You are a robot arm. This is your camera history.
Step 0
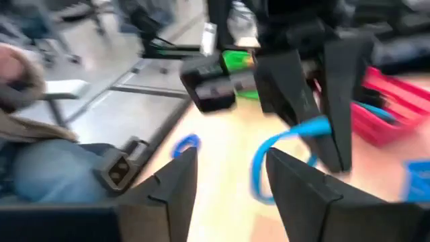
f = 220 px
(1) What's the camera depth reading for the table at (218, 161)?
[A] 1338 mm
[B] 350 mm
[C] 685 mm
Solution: [B]
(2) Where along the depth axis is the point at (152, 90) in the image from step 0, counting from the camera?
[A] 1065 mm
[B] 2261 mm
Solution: [B]
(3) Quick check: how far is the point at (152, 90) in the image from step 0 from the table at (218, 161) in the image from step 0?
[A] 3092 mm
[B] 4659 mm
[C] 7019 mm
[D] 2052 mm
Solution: [D]
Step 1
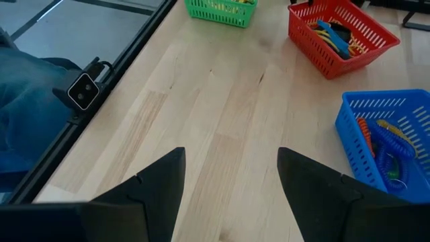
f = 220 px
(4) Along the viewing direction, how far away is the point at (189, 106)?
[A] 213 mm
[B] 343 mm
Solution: [B]
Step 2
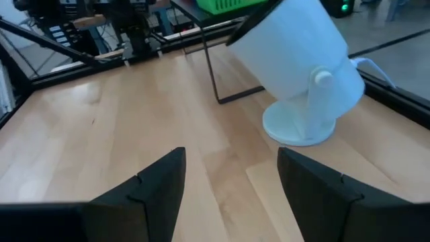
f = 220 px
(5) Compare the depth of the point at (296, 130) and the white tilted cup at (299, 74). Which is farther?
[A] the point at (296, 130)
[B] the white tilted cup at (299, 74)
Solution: [A]
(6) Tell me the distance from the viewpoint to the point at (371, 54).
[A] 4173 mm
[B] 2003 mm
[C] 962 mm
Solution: [B]
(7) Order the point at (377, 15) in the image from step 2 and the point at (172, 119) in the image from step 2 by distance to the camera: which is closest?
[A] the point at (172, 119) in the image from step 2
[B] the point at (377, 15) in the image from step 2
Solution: [A]
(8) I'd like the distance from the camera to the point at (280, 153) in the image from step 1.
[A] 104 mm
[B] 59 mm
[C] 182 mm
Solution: [A]
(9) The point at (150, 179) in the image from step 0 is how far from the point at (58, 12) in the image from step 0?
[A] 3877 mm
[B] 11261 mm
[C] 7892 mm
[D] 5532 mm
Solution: [A]
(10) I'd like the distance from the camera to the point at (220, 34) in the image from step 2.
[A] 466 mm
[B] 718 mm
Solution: [B]
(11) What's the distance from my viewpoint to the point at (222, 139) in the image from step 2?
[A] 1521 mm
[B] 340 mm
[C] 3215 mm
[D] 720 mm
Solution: [B]
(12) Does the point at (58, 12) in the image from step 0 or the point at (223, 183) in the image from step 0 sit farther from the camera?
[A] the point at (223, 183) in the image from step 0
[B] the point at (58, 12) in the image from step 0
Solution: [B]
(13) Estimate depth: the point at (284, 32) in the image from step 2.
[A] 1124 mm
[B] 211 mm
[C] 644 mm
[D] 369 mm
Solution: [B]
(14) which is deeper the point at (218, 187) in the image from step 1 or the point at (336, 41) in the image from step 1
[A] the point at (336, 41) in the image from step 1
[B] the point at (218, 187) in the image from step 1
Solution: [A]
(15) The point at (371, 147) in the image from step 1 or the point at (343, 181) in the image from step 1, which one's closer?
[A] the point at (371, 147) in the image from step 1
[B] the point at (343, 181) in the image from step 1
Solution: [B]
